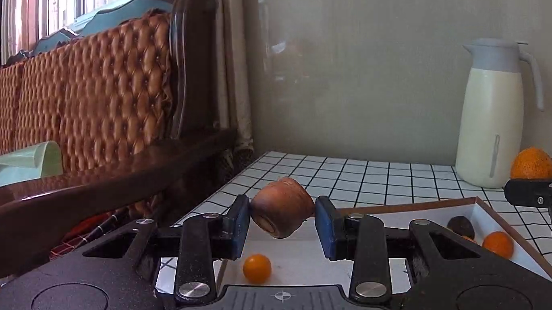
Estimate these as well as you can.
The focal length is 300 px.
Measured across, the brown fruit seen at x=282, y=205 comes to 1.1 in.
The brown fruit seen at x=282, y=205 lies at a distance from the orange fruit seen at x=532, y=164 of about 6.8 in.
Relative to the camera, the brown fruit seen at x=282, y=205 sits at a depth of 5.6 in.
